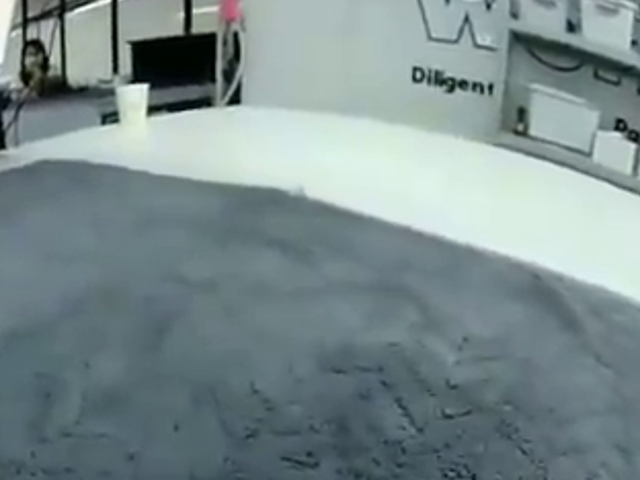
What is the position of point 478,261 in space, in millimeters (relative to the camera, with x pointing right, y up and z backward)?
(108, -11, -280)

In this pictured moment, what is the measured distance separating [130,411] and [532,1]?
93.24 inches

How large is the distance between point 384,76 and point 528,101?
0.962 metres

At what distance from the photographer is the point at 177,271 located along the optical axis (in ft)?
0.738

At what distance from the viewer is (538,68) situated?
222.6 centimetres

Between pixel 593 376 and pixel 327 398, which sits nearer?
pixel 327 398

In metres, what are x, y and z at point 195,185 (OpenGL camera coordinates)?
(-0.110, 0.051, -0.380)

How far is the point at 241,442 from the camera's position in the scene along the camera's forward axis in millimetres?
124

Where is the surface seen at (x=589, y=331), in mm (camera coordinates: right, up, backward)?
(157, -43, -211)

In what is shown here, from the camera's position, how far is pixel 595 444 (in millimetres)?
133

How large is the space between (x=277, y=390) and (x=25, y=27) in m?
6.651

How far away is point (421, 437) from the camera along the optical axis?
5.26 inches

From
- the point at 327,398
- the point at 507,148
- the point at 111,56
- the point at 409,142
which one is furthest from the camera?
the point at 111,56

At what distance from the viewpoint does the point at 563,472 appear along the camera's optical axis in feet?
0.394

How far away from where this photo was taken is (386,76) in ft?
8.680

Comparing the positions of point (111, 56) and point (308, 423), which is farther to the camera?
point (111, 56)

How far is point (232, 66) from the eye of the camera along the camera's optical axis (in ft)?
8.870

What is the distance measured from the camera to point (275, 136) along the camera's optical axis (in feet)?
2.278

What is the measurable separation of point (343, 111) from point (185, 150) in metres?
2.400

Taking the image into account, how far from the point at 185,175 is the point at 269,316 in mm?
276

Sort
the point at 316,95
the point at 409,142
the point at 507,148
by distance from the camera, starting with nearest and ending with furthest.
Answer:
the point at 409,142, the point at 507,148, the point at 316,95

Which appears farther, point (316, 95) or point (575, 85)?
point (316, 95)

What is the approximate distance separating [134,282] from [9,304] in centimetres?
6.9
